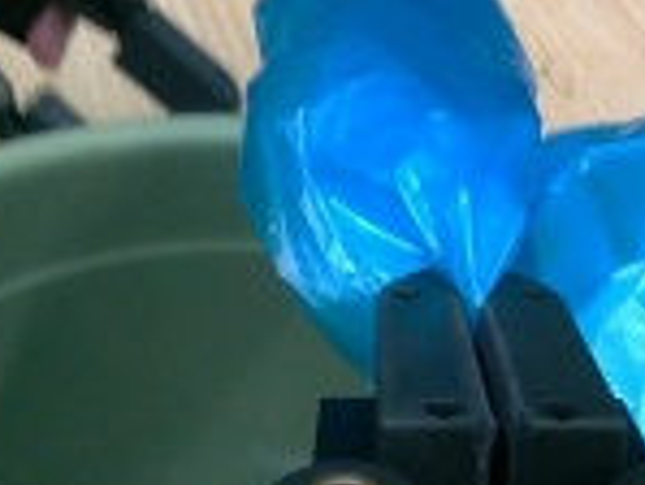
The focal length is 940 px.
the spot at pixel column 279, row 456 camera range:
25 centimeters
distance from camera to the spot at pixel column 54, row 287:
21 centimeters
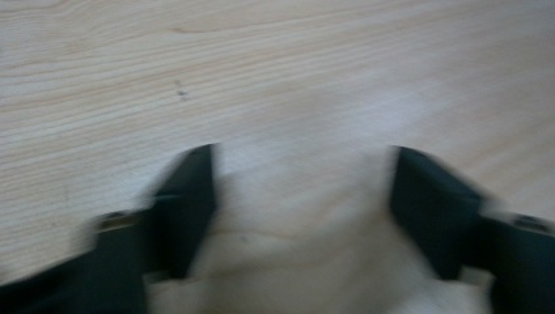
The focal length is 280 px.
the spot at pixel column 22, row 162 camera range:
11 centimeters
distance from camera to the spot at pixel column 283, row 135:
12 centimeters
